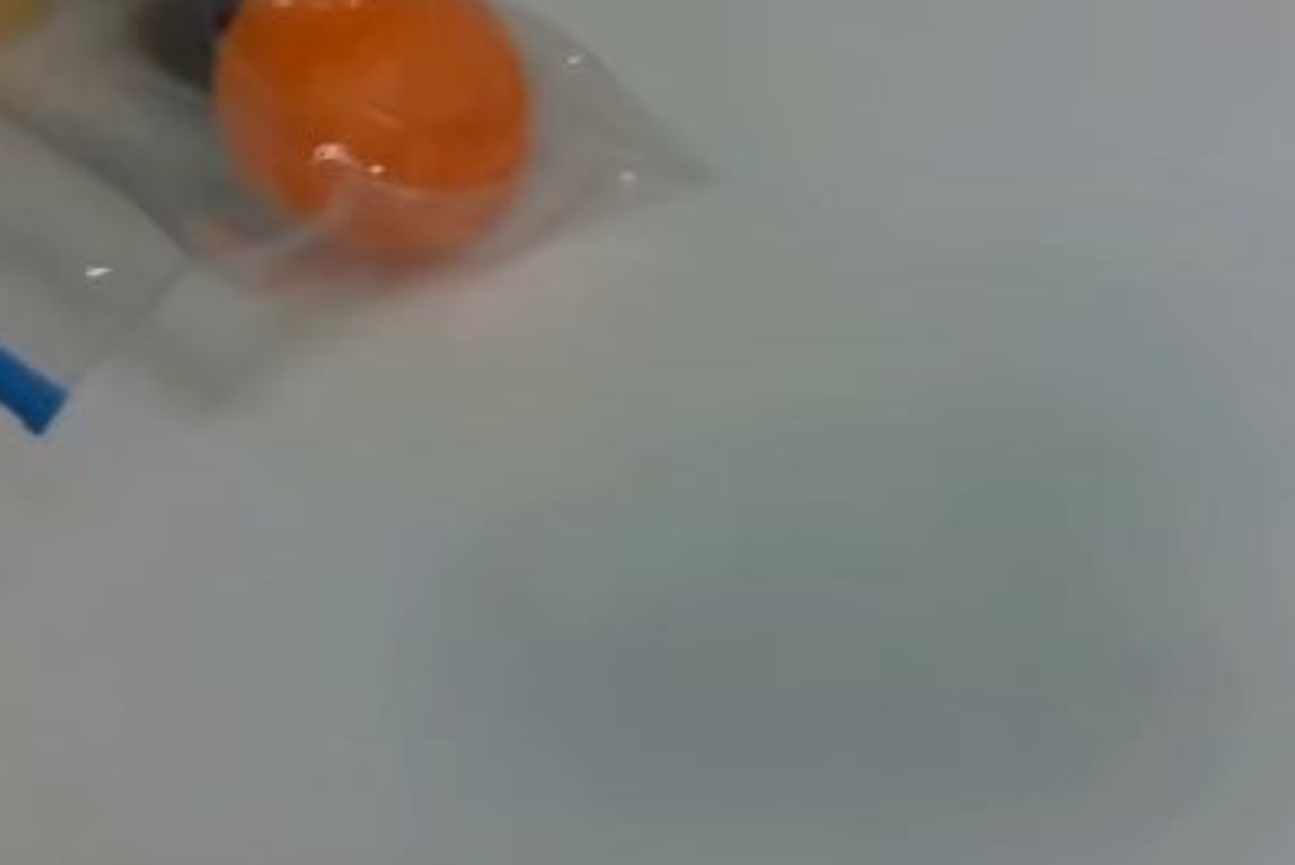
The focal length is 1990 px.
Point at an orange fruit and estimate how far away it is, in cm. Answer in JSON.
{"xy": [372, 84], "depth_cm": 47.9}
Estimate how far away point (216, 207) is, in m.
0.523
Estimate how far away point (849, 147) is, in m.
0.538
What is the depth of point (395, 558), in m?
0.448
